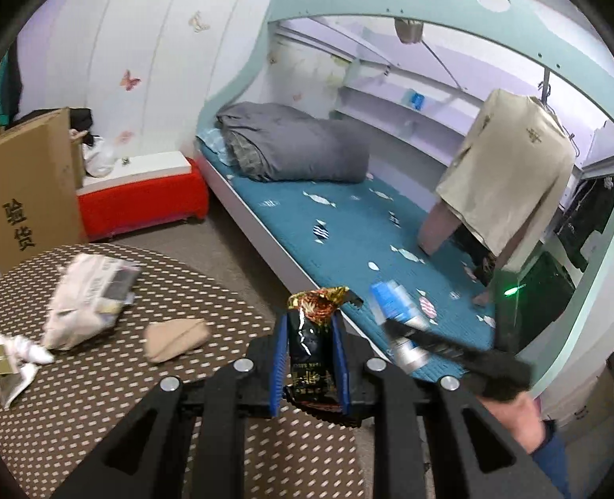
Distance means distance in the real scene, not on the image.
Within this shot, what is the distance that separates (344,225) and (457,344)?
3.022ft

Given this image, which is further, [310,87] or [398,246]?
[310,87]

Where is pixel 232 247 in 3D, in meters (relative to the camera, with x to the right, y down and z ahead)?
(-0.435, -0.012, 1.382)

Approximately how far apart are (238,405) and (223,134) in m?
1.52

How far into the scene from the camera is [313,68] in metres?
1.50

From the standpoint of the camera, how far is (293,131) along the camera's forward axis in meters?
1.20

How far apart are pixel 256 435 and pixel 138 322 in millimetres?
164

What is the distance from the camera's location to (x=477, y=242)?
3.814 ft

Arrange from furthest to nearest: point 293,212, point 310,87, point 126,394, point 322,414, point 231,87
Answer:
point 310,87 → point 231,87 → point 293,212 → point 126,394 → point 322,414

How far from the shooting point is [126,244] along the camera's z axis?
1124 mm

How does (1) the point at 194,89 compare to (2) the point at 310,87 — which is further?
(2) the point at 310,87

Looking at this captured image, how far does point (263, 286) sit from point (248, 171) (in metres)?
0.58

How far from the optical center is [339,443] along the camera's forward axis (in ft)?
0.56

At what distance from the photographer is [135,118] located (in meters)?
1.01

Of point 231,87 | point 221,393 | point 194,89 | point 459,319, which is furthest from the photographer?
point 231,87

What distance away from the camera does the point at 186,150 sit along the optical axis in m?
1.39

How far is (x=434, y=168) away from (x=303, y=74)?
3.899 feet

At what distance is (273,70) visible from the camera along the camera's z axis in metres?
1.36

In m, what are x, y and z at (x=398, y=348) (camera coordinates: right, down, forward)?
(0.095, 0.103, 0.226)

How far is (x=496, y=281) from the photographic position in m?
0.17

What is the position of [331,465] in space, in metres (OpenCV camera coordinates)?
(0.022, 0.191, 0.152)

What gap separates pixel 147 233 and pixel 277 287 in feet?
2.84

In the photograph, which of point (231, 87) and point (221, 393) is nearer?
point (221, 393)
